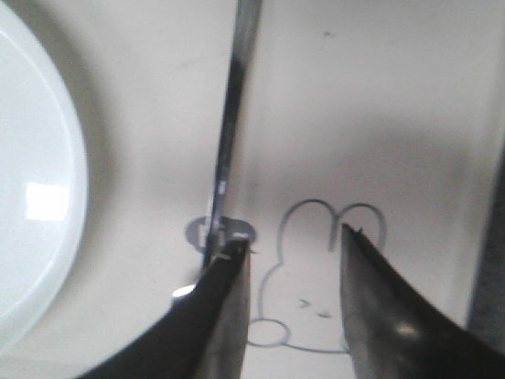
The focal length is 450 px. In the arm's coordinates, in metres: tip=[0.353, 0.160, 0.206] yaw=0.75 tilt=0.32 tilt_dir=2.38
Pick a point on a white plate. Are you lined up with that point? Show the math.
White plate: at (43, 173)
Where the gripper would land: (303, 211)
Offset right in the image: about -0.111 m
Offset up in the image: about 0.022 m
Image right, in the arm's axes = (cos(yaw), sin(yaw)) = (cos(0.75), sin(0.75)) = (0.732, 0.682)
Image up, in the arm's axes = (-sin(yaw), cos(yaw)) = (-0.682, 0.732)
Move = offset right * image right + offset up * image up = -0.111 * (0.732, 0.682) + 0.022 * (-0.682, 0.732) = (-0.096, -0.060) m
Target = tip + move = (0.353, 0.160) + (-0.096, -0.060) = (0.257, 0.100) m
Length of the move = sqrt((-0.096)^2 + (-0.060)^2) = 0.113 m
Lined up (within 0.02 m)? 0.113 >= 0.02, so no
